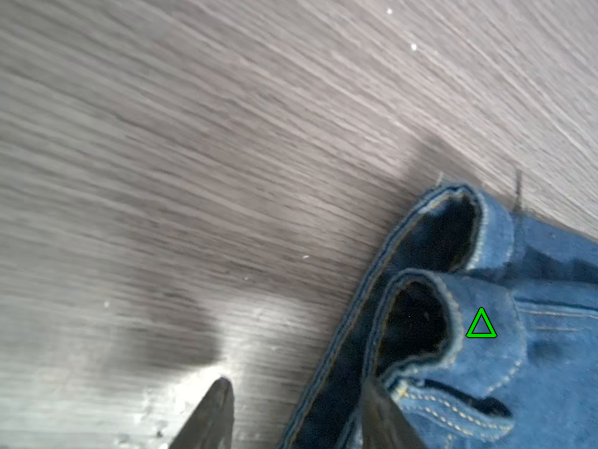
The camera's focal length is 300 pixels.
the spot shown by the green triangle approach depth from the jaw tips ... 1.6 cm
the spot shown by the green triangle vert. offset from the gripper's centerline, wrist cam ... 1.5 cm up
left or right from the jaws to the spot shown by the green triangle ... right
